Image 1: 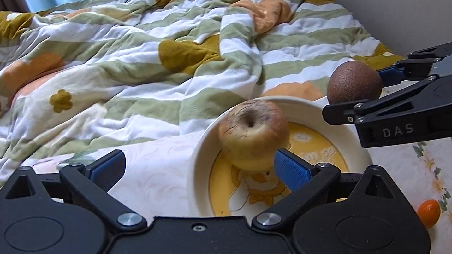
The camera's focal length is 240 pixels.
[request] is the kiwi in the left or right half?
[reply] right
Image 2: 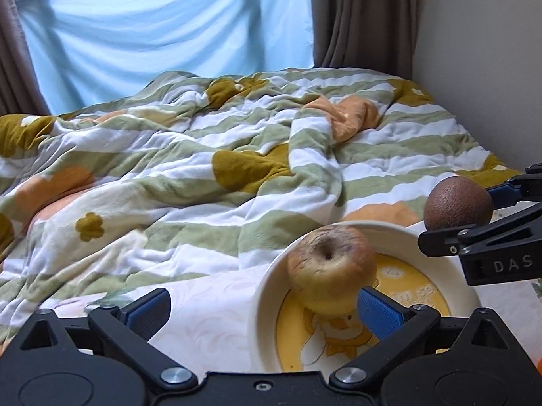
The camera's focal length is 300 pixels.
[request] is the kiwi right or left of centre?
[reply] right
